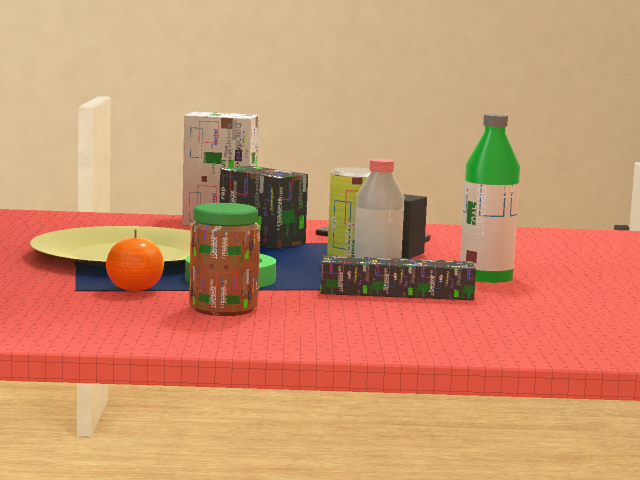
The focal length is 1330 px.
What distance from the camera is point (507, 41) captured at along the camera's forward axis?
506.8 cm

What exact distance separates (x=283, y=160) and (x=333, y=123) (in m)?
0.236

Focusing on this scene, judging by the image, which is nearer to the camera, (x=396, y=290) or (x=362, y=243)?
(x=396, y=290)

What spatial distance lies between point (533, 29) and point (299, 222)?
3.482 metres

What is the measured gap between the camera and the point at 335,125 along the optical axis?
472.6 cm

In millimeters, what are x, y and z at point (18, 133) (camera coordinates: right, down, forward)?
(-931, -329, 4118)

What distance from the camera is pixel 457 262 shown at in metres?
1.575

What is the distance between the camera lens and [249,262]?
1.432 m

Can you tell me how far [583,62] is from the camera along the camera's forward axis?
528.9 cm

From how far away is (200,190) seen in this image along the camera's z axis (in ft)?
6.433

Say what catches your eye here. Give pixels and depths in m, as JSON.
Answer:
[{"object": "bottle", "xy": [379, 213], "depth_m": 1.637}]

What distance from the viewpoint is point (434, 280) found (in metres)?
1.546

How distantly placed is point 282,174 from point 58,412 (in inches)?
68.25

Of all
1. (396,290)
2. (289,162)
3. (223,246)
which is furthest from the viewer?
(289,162)

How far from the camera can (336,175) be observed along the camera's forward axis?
1698mm

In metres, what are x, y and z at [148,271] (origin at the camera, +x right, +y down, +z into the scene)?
(-0.194, 0.036, 1.507)

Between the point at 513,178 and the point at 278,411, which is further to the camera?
the point at 278,411

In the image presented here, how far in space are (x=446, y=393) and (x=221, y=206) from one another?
0.341m
